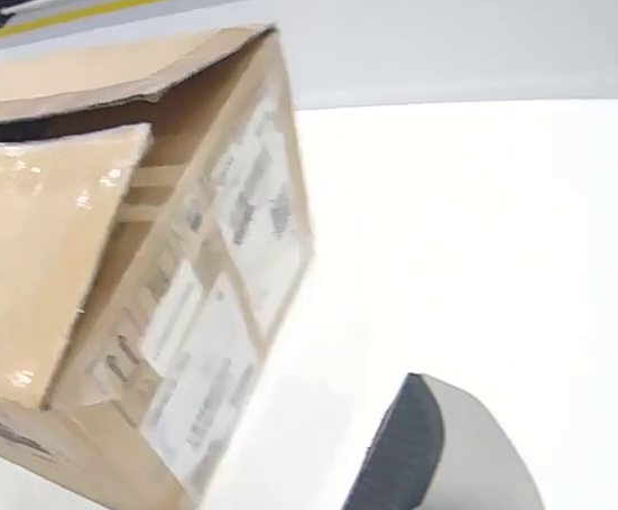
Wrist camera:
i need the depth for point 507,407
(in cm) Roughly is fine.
33

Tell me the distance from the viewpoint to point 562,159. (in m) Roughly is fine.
0.44

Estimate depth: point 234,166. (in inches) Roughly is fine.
11

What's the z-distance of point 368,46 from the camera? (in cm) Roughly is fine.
187

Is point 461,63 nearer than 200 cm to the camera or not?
yes

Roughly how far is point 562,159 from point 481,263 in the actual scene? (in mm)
103

